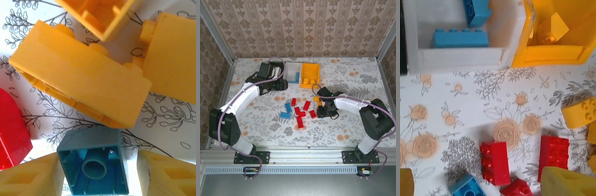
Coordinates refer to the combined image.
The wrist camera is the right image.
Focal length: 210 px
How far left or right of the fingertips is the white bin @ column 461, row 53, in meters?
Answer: Close to 0.015 m to the left.
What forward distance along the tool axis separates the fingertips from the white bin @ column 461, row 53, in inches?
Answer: Something like 6.0 in.
